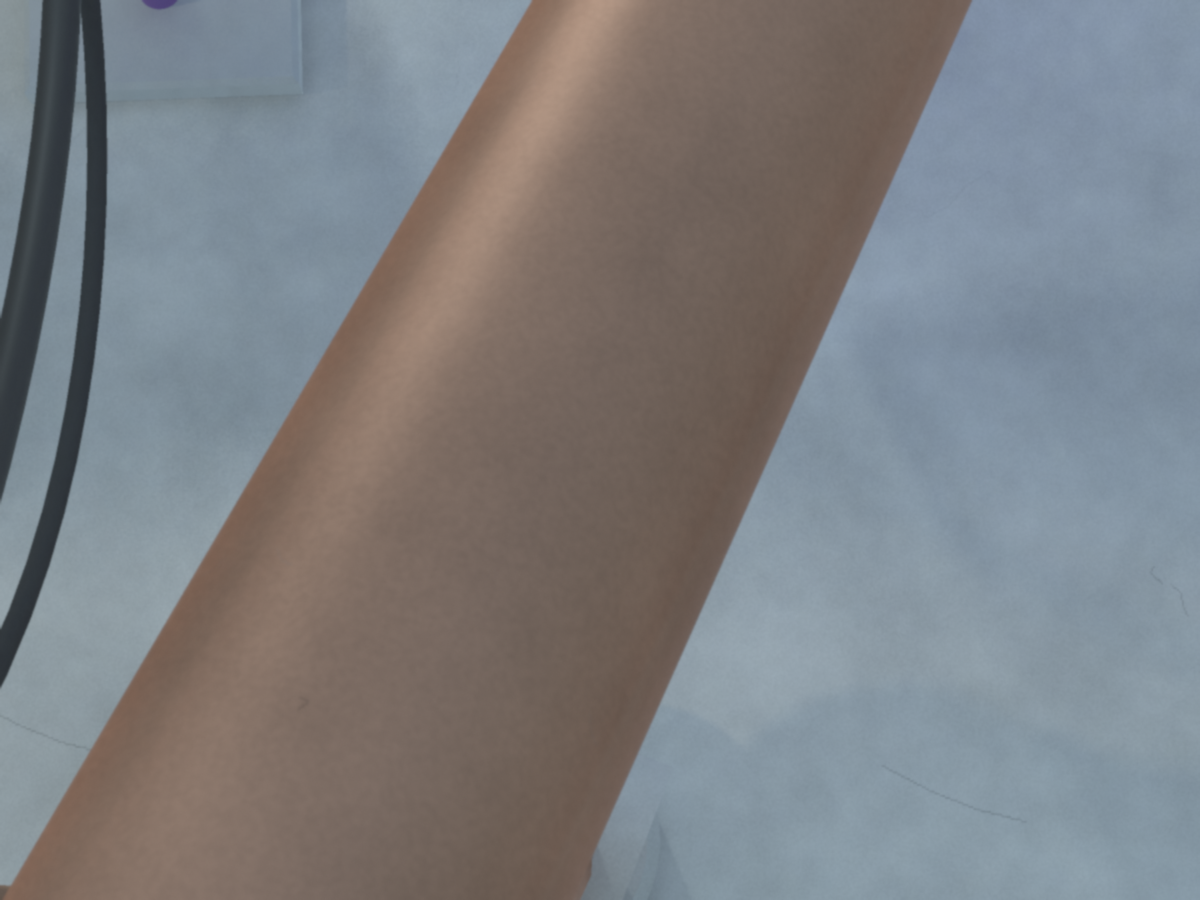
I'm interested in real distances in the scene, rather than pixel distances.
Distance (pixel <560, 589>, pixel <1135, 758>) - 62.9 cm.
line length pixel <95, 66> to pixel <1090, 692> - 36.8 cm.
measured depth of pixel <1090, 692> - 86.4 cm.
